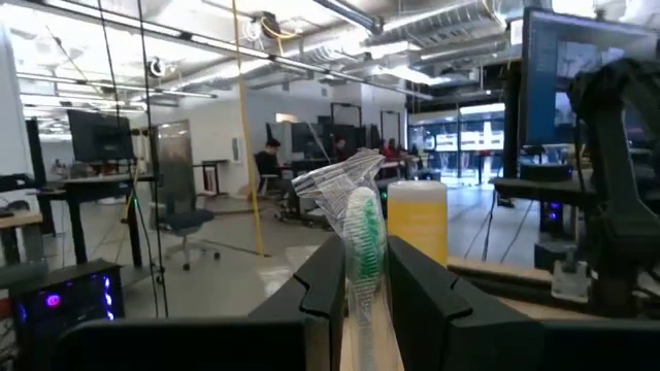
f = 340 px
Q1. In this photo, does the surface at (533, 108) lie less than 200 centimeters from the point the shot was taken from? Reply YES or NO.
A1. YES

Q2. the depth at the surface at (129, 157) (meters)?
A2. 2.85

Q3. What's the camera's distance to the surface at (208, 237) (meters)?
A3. 4.36

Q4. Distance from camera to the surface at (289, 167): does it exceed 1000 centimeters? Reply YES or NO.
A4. NO

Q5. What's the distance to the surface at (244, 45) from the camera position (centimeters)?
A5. 471

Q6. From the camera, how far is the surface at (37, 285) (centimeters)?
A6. 178

